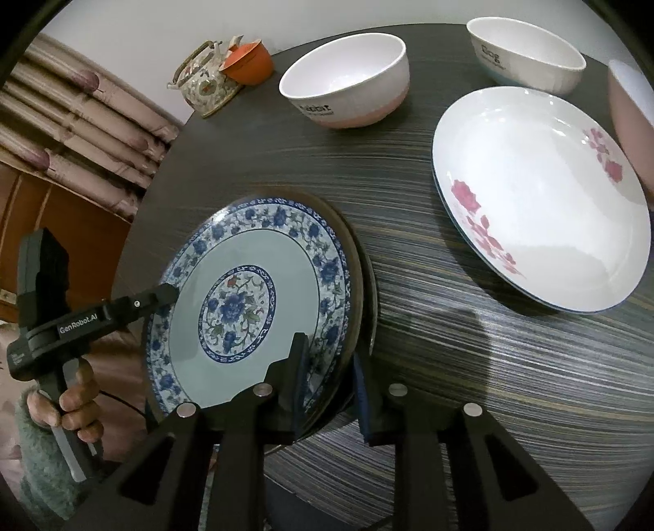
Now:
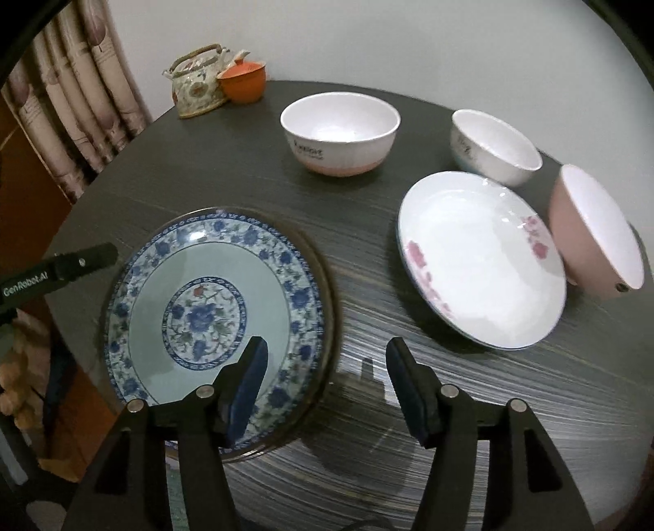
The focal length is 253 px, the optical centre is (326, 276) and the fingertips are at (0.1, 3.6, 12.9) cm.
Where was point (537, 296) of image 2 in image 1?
[622, 231]
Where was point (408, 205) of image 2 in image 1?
[441, 139]
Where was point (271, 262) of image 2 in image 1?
[300, 238]
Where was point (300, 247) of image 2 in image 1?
[326, 216]
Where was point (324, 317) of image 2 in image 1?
[351, 289]
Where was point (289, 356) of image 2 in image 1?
[316, 342]
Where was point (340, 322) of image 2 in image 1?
[373, 294]
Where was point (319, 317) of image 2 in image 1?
[347, 290]
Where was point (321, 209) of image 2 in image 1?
[351, 166]
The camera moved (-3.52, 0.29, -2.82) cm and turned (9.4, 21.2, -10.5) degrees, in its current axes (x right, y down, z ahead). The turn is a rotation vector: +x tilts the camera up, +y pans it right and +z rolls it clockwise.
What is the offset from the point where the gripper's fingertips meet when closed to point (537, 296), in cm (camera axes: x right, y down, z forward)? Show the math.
In image 1: (622, 231)
Lens distortion: too large to triangulate
Depth by eye ≈ 16.4 cm
Right of the camera ≈ 18.5 cm
Down from the camera ≈ 1.7 cm
Offset = (right, down, depth) - fingertips = (18.5, 1.7, 16.4) - (0.1, 3.6, 12.9) = (18.4, -1.9, 3.5) cm
Is that point where the fingertips would close? no
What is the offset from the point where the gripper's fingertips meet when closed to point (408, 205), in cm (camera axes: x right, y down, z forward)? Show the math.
In image 1: (441, 139)
Lens distortion: too large to triangulate
Depth by eye ≈ 19.1 cm
Right of the camera ≈ 6.6 cm
Down from the camera ≈ -5.7 cm
Offset = (right, down, depth) - fingertips = (6.6, -5.7, 19.1) - (0.1, 3.6, 12.9) = (6.5, -9.3, 6.2) cm
Is that point where the fingertips would close? no
